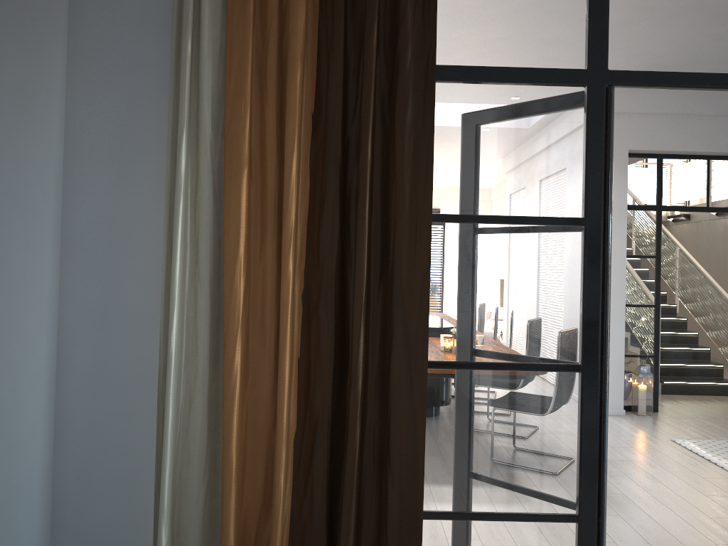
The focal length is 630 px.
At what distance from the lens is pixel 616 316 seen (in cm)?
640

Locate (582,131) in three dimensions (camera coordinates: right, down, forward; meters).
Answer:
(0.77, -0.44, 2.22)

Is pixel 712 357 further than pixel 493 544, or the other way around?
pixel 712 357

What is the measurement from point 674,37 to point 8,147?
7.12ft

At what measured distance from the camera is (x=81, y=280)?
1975 mm

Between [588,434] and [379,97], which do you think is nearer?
[379,97]

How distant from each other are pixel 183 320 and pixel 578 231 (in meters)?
1.37

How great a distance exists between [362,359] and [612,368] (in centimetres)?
528

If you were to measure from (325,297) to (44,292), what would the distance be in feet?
2.76

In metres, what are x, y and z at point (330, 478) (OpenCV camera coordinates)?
(-0.10, 0.66, 1.87)

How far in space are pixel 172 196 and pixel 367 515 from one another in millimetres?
1121

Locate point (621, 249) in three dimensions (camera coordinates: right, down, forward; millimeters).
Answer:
(2615, -74, 6413)

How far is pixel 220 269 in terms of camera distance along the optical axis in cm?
194

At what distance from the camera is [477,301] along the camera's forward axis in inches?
87.0

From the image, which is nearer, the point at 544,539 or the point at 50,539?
the point at 50,539

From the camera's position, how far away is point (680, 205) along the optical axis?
6.62 m

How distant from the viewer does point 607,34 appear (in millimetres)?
2219

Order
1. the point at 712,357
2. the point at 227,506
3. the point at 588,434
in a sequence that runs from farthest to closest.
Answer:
1. the point at 712,357
2. the point at 588,434
3. the point at 227,506

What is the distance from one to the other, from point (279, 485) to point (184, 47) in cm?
132

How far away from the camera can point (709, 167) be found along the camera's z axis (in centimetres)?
663

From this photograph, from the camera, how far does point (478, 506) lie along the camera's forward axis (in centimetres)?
220

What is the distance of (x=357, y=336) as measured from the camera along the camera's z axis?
182 cm

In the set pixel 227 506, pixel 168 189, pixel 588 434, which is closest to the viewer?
pixel 227 506
